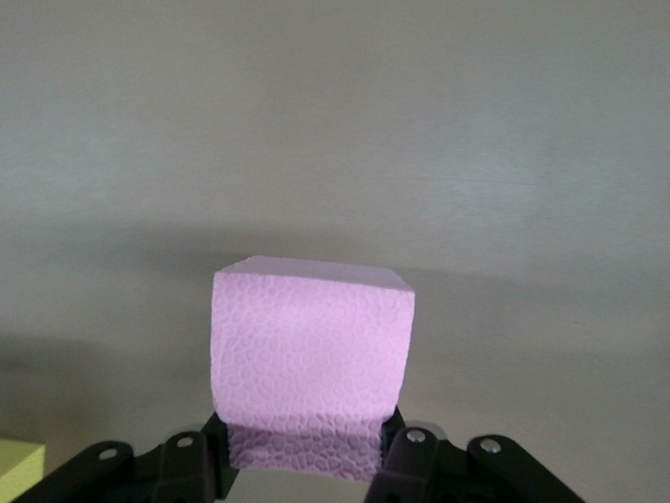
**Check whether the distance from the camera to the spot at <487, 411> is below 0.2 meters. Return a boolean.**
false

**How far would I have to move to get from the spot at <424, 234> to the spot at <136, 436> in a straight line (meters)?**
0.245

**If you stretched a string from the spot at <339, 405> straight to the spot at <22, 62>, how long would it be (meters)?**
0.301

